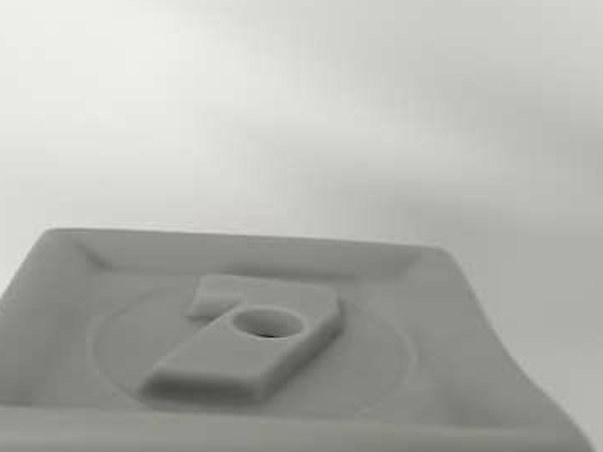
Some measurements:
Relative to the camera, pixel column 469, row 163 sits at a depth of 0.240 m.
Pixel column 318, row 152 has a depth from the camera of 0.237 m.
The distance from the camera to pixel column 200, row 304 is 0.099 m.
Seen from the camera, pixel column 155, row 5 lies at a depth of 0.225 m.
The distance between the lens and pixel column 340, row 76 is 0.232 m.
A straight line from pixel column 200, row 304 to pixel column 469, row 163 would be 0.155 m long.
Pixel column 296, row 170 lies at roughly 0.238 m from the camera.
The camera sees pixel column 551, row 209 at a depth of 0.244 m.
